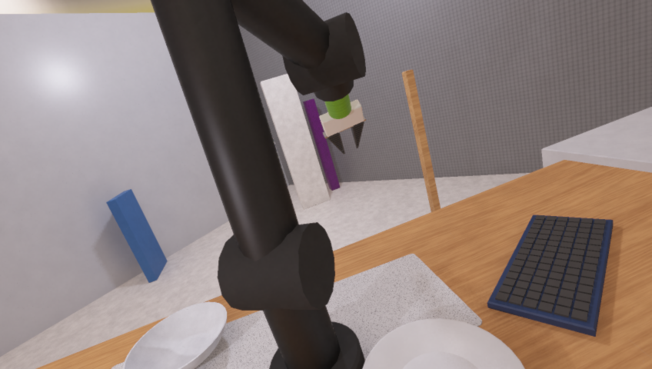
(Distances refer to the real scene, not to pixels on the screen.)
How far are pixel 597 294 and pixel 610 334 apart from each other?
6.1 cm

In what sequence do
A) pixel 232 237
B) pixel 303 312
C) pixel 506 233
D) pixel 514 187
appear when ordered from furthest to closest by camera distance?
pixel 514 187 → pixel 506 233 → pixel 232 237 → pixel 303 312

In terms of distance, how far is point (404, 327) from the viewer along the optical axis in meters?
0.478

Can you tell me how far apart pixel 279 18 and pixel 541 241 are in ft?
1.956

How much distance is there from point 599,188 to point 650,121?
93.3 centimetres

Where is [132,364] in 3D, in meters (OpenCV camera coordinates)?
(-0.349, 0.326, 0.565)

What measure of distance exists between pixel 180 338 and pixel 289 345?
35.6cm

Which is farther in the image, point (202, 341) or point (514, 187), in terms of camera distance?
point (514, 187)

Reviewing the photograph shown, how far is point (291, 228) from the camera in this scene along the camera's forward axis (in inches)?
15.14

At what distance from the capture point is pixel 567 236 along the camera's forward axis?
58.0cm

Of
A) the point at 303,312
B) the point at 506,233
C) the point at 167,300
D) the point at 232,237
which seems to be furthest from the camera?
the point at 167,300

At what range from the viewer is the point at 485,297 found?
52.1cm

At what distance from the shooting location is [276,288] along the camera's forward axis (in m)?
0.363

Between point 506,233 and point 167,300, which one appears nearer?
point 506,233

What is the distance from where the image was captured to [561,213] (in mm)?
681

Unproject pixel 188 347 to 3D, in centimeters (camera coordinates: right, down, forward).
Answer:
(-26.8, 31.8, 61.2)

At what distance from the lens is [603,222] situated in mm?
586

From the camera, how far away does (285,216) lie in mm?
379

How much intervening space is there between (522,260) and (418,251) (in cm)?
20.3

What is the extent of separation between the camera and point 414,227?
808 mm

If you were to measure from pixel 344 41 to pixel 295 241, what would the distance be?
32.4cm

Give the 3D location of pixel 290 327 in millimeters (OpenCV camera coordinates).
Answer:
(-46, 183, 400)

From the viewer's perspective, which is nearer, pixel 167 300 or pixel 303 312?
pixel 303 312
